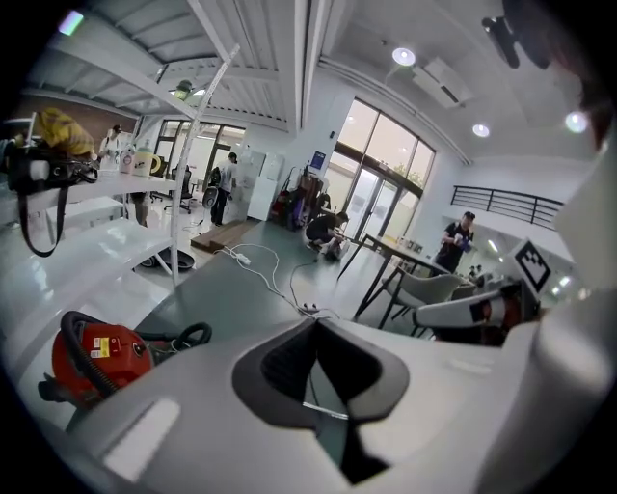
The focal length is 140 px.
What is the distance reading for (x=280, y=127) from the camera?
3081 millimetres

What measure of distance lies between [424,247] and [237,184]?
21.282ft

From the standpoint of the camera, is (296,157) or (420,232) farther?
(420,232)

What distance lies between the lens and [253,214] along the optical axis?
3384mm

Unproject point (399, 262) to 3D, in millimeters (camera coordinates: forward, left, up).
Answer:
(3720, -2465, -441)

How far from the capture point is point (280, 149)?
3302 mm

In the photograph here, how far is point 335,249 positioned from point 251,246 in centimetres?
145.7

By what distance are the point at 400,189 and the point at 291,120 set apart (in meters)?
3.96

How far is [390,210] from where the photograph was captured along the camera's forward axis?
4.55 metres

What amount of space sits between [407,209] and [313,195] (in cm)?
353.7

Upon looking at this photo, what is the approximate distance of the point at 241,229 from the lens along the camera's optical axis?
265.1 centimetres

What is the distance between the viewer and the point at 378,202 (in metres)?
4.40

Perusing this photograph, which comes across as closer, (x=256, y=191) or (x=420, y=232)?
(x=256, y=191)

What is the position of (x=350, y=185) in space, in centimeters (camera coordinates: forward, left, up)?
(413.9, -116.5, 187.5)

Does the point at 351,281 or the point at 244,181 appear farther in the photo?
the point at 244,181

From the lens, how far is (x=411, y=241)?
341.1 centimetres

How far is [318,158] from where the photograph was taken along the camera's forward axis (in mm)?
3493

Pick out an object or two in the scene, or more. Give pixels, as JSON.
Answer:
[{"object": "red vacuum", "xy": [95, 355]}]
